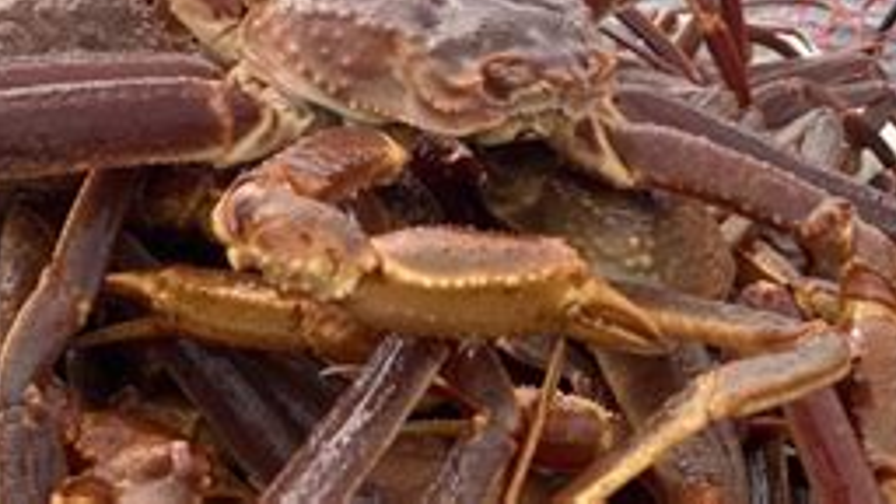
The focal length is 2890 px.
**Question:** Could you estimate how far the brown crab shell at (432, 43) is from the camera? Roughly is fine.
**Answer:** Around 33 in

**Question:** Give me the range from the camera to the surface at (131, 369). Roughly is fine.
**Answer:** Around 34 in

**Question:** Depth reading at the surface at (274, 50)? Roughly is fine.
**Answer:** Around 34 in

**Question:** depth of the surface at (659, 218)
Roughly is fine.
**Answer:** Around 34 in

